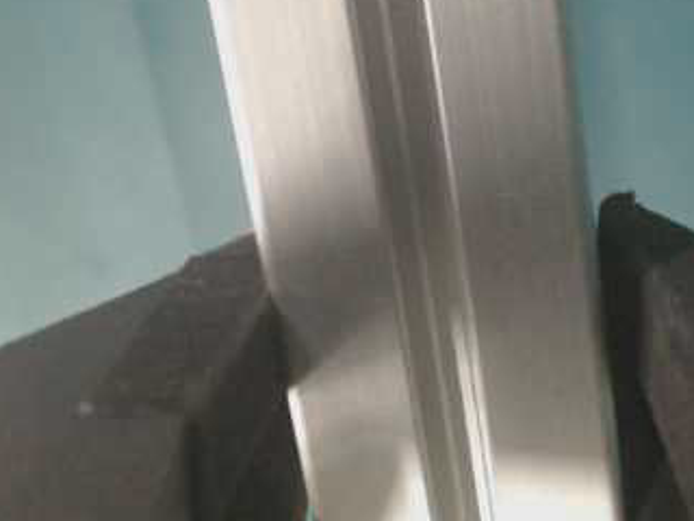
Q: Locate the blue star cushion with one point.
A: I don't see a blue star cushion.
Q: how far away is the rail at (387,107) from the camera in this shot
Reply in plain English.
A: Approximately 12.1 cm.
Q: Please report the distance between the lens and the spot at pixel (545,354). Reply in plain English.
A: Estimated at 12.6 cm.
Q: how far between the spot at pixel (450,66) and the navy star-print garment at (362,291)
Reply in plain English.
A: I don't see any navy star-print garment in this image.
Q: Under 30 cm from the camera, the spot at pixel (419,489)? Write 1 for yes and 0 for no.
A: 1
